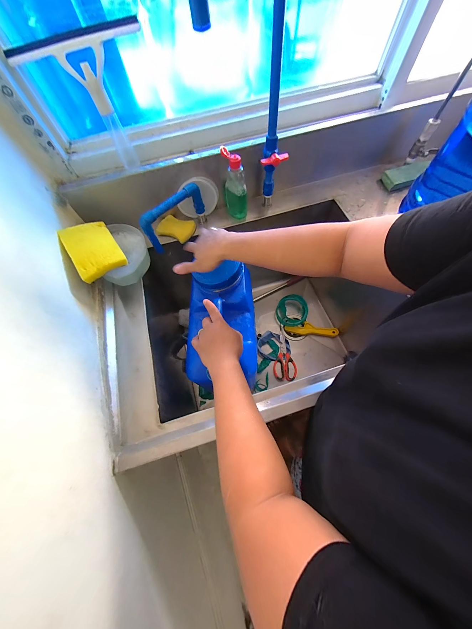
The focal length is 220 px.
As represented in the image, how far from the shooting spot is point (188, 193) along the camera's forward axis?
0.55m

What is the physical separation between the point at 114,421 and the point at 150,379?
0.315 ft

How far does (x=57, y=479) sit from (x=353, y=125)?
93.9 centimetres

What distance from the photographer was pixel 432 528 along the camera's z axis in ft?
0.38

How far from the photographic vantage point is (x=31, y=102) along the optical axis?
44.1 cm

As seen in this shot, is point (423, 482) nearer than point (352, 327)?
Yes

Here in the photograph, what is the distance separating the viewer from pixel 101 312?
1.705 feet

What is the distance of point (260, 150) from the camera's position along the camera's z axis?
21.84 inches

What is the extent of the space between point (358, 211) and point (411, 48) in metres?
0.41

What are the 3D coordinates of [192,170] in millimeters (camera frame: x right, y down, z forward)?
(-111, -365, 549)

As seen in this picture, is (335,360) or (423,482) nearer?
(423,482)

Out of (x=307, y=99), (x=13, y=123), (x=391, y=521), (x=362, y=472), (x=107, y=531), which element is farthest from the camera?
(x=307, y=99)

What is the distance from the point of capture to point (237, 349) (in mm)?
392

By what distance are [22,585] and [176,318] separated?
0.73 m

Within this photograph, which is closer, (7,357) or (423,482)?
(423,482)

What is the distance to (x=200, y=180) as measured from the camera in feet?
1.84

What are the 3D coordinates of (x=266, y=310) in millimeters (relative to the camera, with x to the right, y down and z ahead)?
(132, -20, 948)

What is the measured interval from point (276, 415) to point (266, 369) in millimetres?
418

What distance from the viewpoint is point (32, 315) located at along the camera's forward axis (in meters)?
0.34

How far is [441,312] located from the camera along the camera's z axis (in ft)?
0.63

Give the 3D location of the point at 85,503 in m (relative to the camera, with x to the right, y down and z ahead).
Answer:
(-0.206, 0.260, 0.297)

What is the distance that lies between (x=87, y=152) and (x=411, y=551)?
81.5 cm

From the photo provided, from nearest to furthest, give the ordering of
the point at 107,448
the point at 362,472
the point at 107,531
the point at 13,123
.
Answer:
the point at 362,472 → the point at 107,531 → the point at 107,448 → the point at 13,123
